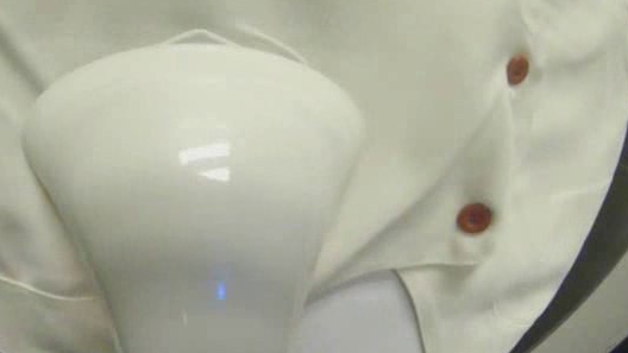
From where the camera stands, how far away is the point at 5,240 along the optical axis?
106 mm

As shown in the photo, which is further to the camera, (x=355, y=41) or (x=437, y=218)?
(x=437, y=218)

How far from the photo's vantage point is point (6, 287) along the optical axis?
0.112 meters

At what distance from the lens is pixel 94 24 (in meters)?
0.097

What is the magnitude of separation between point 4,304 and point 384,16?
196 millimetres

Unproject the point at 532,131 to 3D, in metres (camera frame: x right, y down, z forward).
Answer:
(0.106, -0.030, 0.165)

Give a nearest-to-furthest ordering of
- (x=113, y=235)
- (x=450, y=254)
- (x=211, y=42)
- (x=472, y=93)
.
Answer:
(x=113, y=235)
(x=211, y=42)
(x=472, y=93)
(x=450, y=254)

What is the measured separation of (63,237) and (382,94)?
0.123 metres

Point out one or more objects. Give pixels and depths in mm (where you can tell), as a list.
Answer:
- grey-and-white slanted panel (611, 304)
- glossy white garment steamer (196, 208): 91 mm

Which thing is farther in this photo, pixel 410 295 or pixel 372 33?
pixel 410 295

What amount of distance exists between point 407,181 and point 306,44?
0.068 meters

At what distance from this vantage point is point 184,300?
0.291 feet

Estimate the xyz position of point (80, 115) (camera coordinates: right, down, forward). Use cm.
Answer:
(-6.2, -2.2, 9.3)

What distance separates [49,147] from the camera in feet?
0.309

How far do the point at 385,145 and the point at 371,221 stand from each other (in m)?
0.034

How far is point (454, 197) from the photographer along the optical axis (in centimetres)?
16.0

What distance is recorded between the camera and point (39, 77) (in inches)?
3.76

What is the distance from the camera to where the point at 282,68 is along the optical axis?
11.4cm
